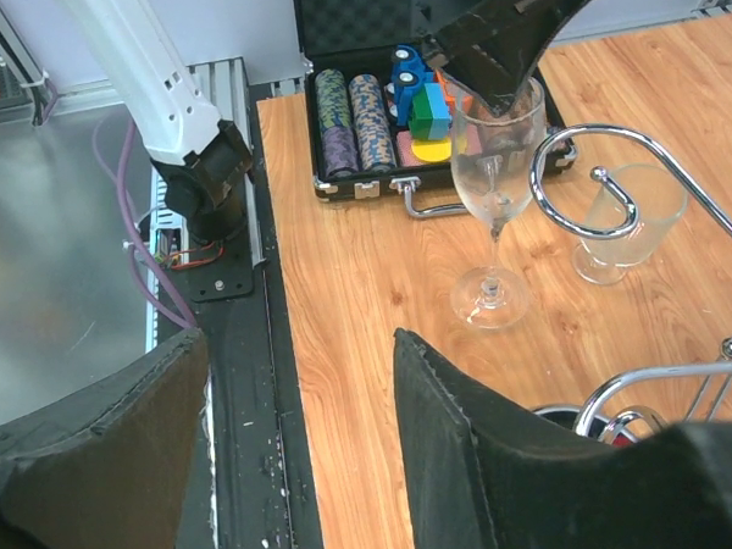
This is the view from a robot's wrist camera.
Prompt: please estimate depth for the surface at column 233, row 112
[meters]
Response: It's about 0.710 m away.

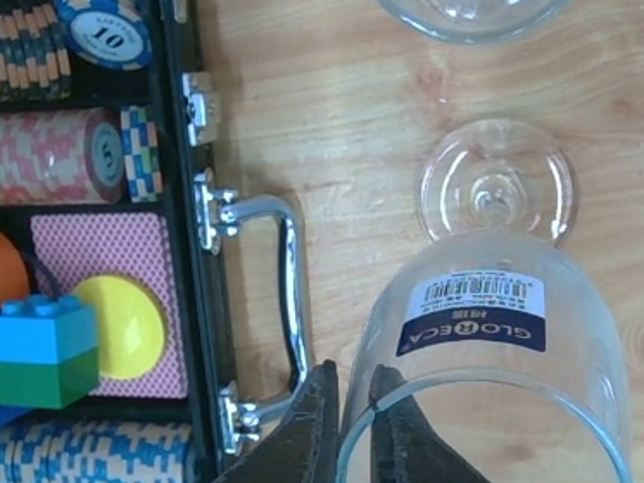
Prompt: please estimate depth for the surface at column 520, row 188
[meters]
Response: It's about 0.315 m away.

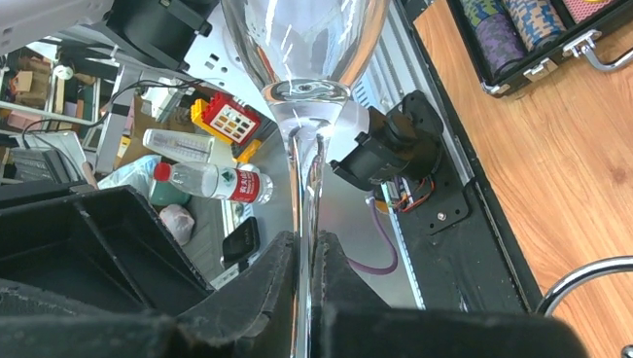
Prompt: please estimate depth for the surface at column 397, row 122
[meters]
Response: It's about 0.463 m away.

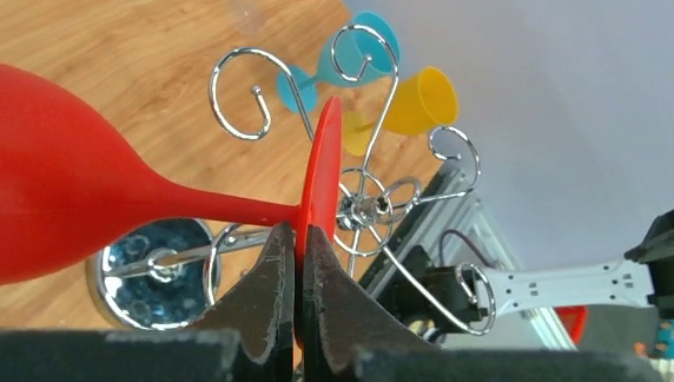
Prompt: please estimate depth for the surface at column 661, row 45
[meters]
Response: It's about 0.700 m away.

